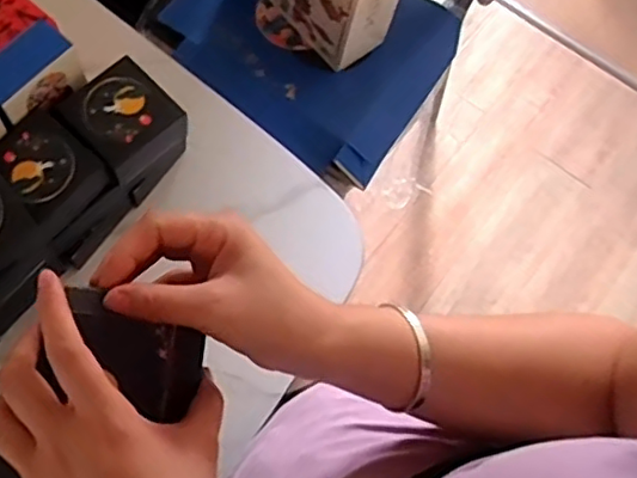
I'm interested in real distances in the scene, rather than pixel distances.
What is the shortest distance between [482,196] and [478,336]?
115.2cm

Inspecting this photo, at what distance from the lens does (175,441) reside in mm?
358

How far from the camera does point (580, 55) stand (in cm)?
166.3

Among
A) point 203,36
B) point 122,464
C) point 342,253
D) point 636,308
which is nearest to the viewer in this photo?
point 122,464

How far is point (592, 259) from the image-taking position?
1531 mm

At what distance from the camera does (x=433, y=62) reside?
1135mm

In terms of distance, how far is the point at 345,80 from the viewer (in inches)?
42.35

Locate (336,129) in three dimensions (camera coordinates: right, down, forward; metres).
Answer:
(0.026, -0.170, 1.055)

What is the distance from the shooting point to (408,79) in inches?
43.92

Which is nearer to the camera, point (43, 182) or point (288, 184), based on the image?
point (43, 182)

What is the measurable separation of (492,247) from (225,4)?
0.781 meters

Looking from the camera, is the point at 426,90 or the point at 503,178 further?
the point at 503,178

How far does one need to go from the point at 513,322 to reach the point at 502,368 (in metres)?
0.029

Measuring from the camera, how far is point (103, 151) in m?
0.580

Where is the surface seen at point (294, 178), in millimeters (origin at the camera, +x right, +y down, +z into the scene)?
(-27, -67, 747)

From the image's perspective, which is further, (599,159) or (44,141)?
(599,159)

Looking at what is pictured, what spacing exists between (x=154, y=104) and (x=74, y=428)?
1.133 feet

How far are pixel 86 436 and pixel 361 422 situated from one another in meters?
0.228

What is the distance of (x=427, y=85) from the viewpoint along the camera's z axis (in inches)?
44.66

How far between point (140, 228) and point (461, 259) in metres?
1.215

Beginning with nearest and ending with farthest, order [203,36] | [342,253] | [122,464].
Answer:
[122,464]
[342,253]
[203,36]

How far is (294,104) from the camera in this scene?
1.049 meters

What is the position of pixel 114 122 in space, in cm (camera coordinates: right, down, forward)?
(-18.2, -10.4, 58.7)
